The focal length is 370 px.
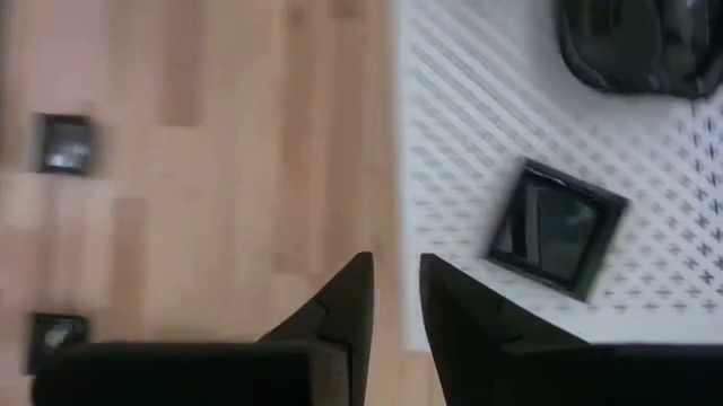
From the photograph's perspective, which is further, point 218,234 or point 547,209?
point 218,234

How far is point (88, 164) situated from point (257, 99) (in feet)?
0.637

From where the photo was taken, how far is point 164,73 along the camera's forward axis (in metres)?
0.384

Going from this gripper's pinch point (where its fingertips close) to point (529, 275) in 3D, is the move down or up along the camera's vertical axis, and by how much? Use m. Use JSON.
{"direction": "down", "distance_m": 0.023}

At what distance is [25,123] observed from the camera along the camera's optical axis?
0.393 m

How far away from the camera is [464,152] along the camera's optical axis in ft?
0.721

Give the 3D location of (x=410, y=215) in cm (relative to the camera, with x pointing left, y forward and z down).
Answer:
(-2.9, 22.0, 0.6)

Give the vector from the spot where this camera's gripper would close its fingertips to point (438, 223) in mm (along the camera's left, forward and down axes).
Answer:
(-35, 109, -7)

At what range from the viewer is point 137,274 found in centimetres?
37.3

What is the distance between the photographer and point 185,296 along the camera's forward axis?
368 millimetres

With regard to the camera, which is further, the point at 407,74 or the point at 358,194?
the point at 358,194

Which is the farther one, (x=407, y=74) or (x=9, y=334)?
(x=9, y=334)

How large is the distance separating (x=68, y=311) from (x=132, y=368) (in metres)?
0.456

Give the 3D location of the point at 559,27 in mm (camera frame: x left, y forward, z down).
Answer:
(-116, 213, -105)

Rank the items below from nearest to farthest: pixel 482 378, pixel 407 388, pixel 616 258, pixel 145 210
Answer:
pixel 482 378
pixel 616 258
pixel 407 388
pixel 145 210

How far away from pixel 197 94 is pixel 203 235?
14.8 cm

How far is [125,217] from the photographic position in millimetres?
378

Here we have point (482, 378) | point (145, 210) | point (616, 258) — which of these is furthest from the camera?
point (145, 210)

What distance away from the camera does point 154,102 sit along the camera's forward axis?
383mm

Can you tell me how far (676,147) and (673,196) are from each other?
1.15 inches

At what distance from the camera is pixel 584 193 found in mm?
212

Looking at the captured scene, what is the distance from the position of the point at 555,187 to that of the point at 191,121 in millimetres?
344

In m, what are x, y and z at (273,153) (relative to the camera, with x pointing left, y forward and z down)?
(0.090, 0.369, -0.052)

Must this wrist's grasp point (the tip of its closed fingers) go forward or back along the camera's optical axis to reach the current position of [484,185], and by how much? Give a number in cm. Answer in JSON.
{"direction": "forward", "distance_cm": 10.9}

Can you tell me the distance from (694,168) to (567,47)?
0.102m

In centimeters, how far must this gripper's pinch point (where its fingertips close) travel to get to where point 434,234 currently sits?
11.3

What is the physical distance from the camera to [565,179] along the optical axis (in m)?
0.214
